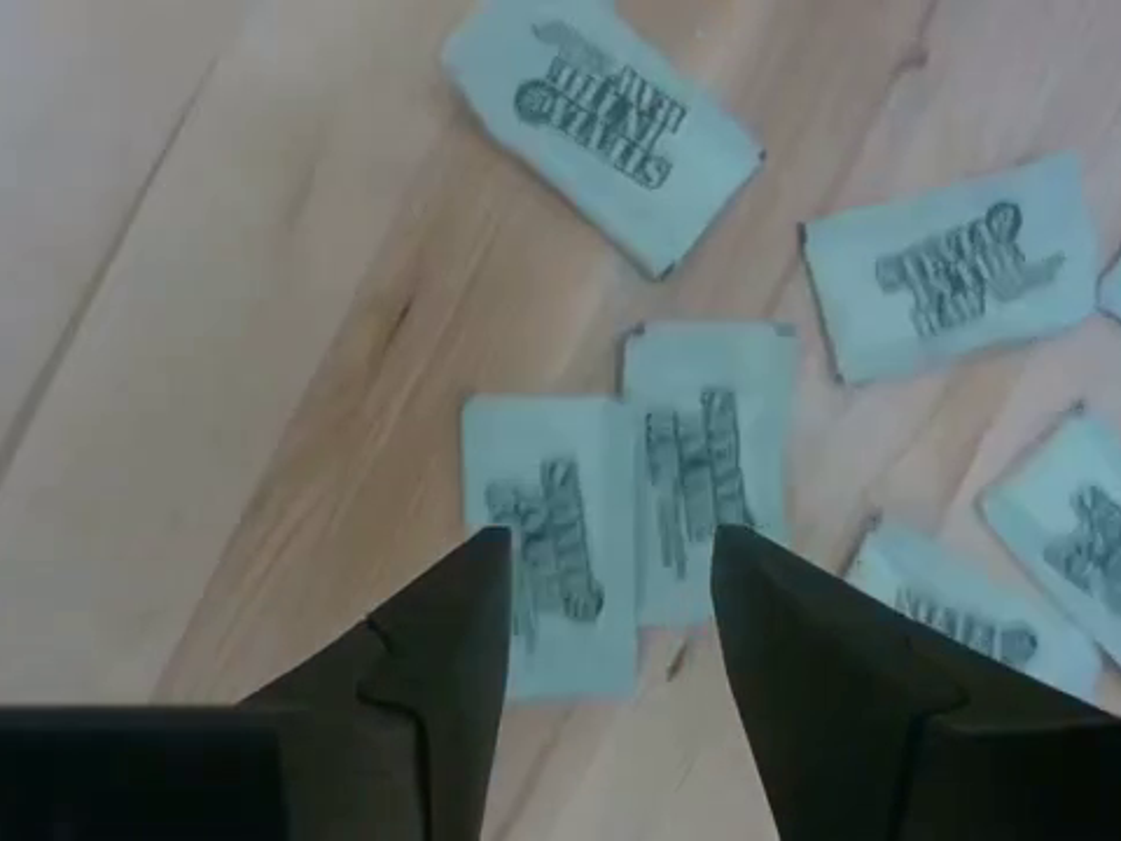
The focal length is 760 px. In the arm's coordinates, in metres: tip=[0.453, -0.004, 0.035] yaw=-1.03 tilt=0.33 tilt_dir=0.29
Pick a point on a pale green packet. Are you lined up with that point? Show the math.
Pale green packet: pixel (951, 269)
Going straight down, the gripper lands at: (574, 506)
Offset right in the image ≈ 0.078 m
Offset up in the image ≈ 0.049 m
Image right, in the arm's axes = (cos(yaw), sin(yaw)) = (cos(-1.03), sin(-1.03)) = (0.515, -0.857)
Image up, in the arm's axes = (-sin(yaw), cos(yaw)) = (0.857, 0.515)
Move = offset right × image right + offset up × image up = 0.078 × (0.515, -0.857) + 0.049 × (0.857, 0.515) = (0.082, -0.042) m
Goal = tip + move = (0.453, -0.004) + (0.082, -0.042) = (0.535, -0.046) m
Length of the move = √(0.082² + (-0.042)²) = 0.092 m
Lined up (within 0.02 m)? 0.092 ≥ 0.02, so no
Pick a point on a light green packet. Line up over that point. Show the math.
Light green packet: pixel (578, 94)
Going straight down, the gripper lands at: (574, 506)
Offset right in the image ≈ 0.000 m
Offset up in the image ≈ 0.081 m
Image right, in the arm's axes = (cos(yaw), sin(yaw)) = (cos(-1.03), sin(-1.03)) = (0.515, -0.857)
Image up, in the arm's axes = (-sin(yaw), cos(yaw)) = (0.857, 0.515)
Move = offset right × image right + offset up × image up = 0.000 × (0.515, -0.857) + 0.081 × (0.857, 0.515) = (0.069, 0.042) m
Goal = tip + move = (0.453, -0.004) + (0.069, 0.042) = (0.522, 0.038) m
Length of the move = √(0.069² + 0.042²) = 0.081 m
Lined up already (within 0.02 m)? 0.081 ≥ 0.02, so no
